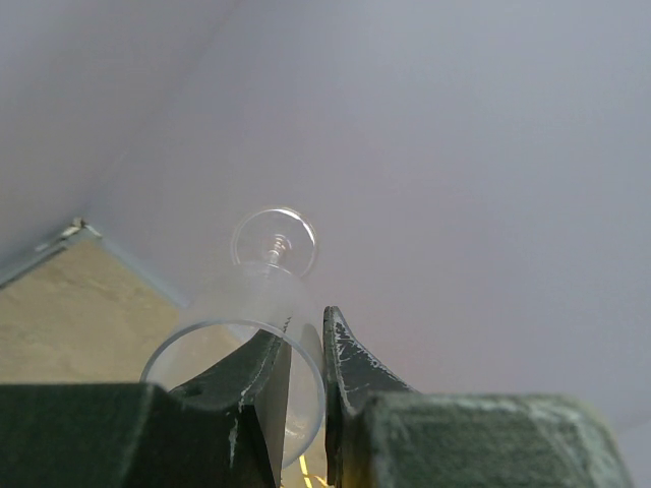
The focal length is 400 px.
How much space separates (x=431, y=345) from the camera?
869 millimetres

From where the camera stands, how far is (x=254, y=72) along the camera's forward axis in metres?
0.660

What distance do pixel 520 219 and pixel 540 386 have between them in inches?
16.69

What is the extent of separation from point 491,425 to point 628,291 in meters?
0.919

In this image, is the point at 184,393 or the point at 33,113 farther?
the point at 33,113

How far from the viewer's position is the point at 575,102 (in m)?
0.619

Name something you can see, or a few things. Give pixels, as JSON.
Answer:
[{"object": "clear wine glass", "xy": [262, 296]}]

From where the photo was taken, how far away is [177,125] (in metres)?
0.714

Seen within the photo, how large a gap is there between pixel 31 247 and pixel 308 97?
1.860 feet

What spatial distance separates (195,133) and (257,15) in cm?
22.7

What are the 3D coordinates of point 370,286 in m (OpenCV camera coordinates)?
(0.083, 0.080, 0.820)

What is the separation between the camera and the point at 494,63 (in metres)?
0.610

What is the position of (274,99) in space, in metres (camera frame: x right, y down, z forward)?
(-0.097, -0.254, 0.676)

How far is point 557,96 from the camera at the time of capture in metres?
0.618

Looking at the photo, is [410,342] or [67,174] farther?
[410,342]

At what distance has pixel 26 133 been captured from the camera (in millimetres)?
444

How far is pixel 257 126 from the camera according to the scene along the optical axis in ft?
2.296
